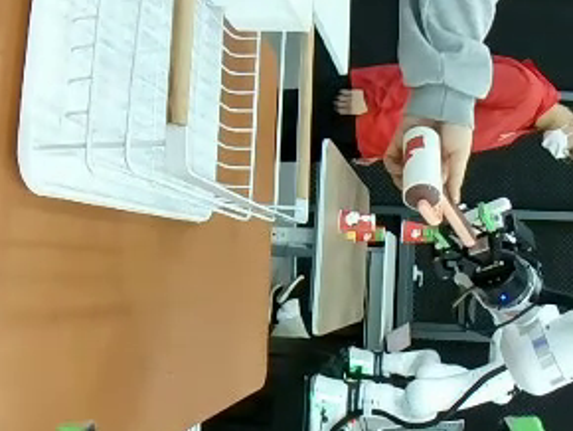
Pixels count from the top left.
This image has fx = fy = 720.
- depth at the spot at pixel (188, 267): 86 centimeters
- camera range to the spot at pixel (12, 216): 49 centimeters
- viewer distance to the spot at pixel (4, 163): 48 centimeters
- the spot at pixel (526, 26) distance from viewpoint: 291 centimeters
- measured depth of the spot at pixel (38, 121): 52 centimeters
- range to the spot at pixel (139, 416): 72 centimeters
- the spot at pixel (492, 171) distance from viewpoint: 290 centimeters
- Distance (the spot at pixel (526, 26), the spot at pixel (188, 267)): 252 centimeters
